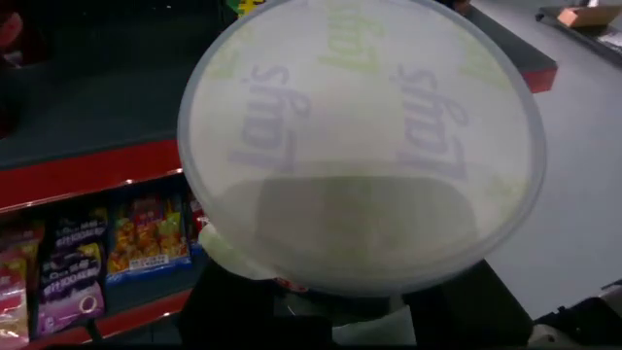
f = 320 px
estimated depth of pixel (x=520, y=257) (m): 1.47
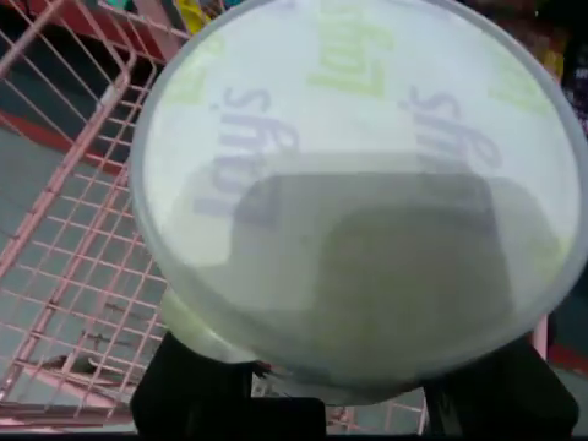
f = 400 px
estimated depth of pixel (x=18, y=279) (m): 0.96
